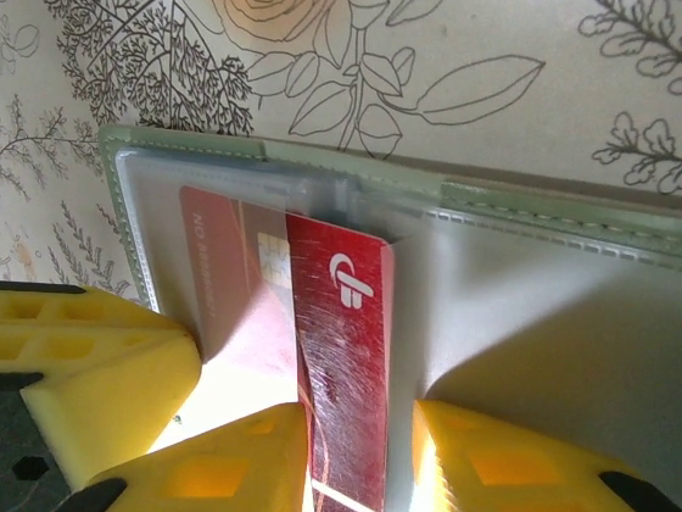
> Relative to the camera, is the open card holder at (546, 212) nearer than the red credit card at (341, 352)? Return a boolean.
true
> Which sits further from the lens, the surface at (557, 429) or the surface at (325, 455)?
The surface at (325, 455), it's more distant.
> Estimate how far from the lens the surface at (372, 346) is.
Somewhere near 3.5 inches.
> From where the camera stands, is the surface at (526, 107) or the surface at (232, 377) closer?
Should be the surface at (526, 107).
